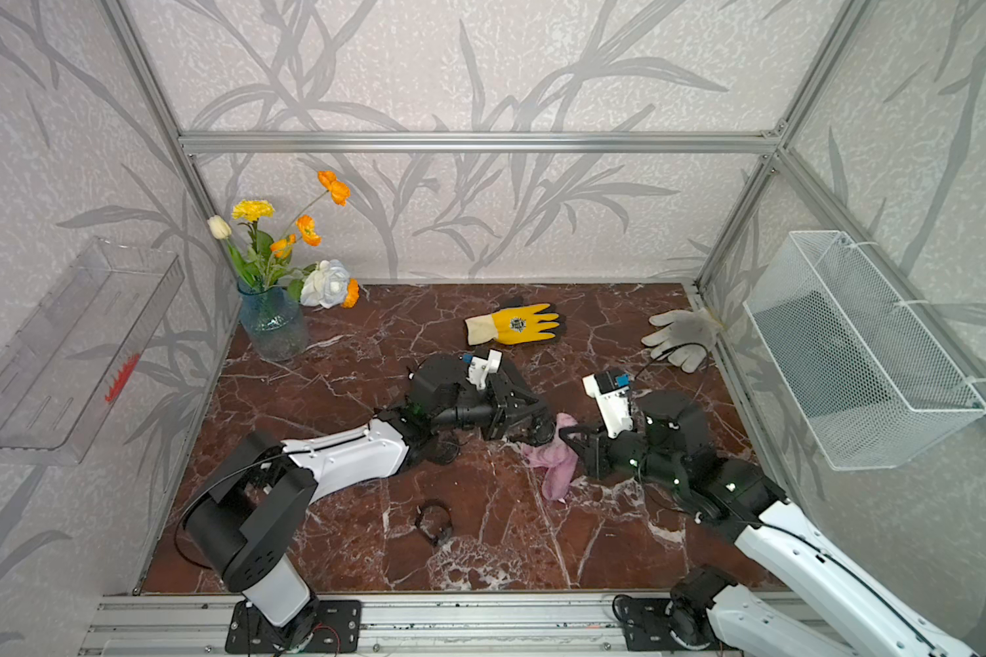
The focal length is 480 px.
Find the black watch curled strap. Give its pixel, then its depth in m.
(434, 516), 0.863 m
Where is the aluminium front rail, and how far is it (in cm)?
(555, 626), 76.3 cm
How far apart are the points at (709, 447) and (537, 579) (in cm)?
39.2
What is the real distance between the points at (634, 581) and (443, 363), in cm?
49.9
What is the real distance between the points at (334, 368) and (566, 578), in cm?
61.8
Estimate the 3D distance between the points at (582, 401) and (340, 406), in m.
0.508
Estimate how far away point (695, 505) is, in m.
0.538
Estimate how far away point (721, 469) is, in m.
0.571
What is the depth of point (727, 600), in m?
0.634
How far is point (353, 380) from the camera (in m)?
1.049
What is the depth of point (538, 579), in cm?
79.8
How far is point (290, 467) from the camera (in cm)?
49.4
